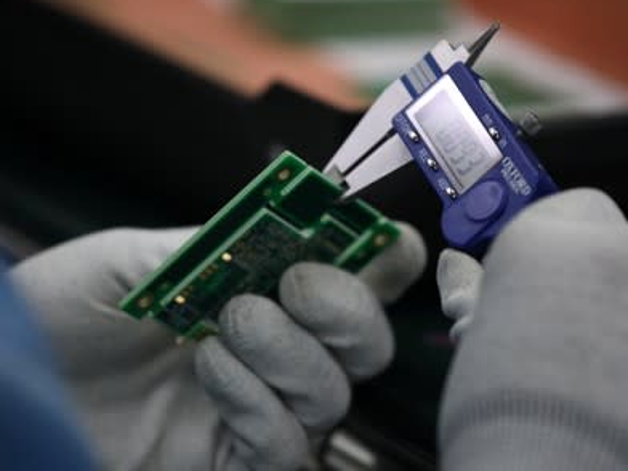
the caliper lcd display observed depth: 488 mm
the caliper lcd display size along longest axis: 36 mm
